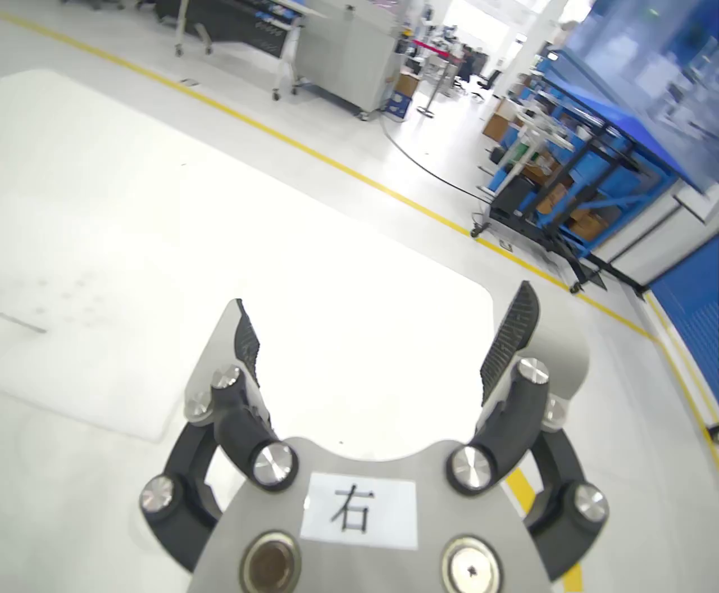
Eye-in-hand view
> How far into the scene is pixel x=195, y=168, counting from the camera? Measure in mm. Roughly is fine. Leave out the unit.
409
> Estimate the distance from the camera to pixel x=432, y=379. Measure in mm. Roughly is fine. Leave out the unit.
338
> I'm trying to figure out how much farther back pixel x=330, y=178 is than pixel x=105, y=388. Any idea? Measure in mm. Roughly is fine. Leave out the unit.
1660
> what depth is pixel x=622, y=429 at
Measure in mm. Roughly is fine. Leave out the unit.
1387
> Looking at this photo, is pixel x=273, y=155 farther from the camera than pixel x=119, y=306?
Yes
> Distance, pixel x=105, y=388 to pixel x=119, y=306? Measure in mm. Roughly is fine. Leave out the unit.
83
